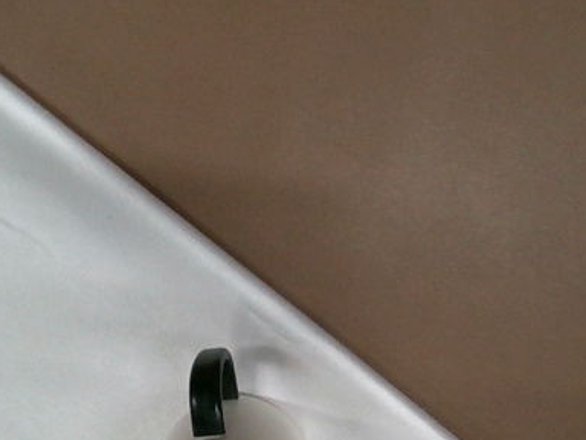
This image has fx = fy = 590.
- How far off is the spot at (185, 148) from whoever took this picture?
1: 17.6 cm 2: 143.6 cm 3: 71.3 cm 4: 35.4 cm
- 4
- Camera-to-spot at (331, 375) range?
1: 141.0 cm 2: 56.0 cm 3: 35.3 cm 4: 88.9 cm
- 3
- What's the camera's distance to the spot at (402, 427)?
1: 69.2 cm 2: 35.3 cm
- 2
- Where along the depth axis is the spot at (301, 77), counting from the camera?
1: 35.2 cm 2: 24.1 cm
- 1
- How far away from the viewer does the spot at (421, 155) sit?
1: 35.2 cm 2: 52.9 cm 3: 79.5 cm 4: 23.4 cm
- 1
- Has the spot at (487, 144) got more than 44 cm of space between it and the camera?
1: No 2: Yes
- 1
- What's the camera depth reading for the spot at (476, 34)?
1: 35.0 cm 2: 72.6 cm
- 1
